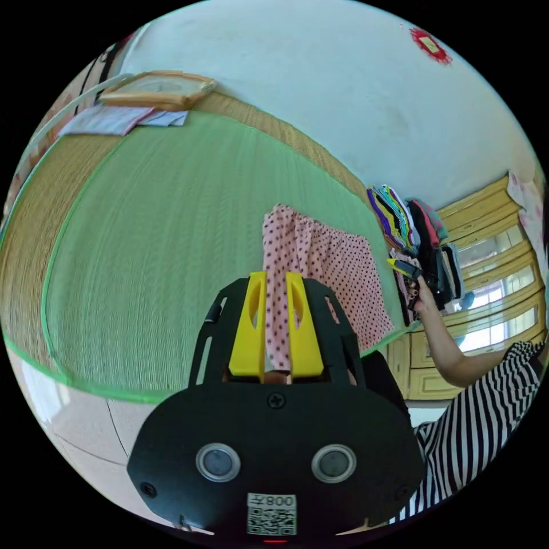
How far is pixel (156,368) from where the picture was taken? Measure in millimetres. 192
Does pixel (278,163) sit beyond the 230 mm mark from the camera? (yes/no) yes
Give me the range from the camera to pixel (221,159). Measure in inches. 15.0
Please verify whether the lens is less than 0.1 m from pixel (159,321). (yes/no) no
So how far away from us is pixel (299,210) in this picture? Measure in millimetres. 500
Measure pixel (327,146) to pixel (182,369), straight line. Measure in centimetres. 132.5
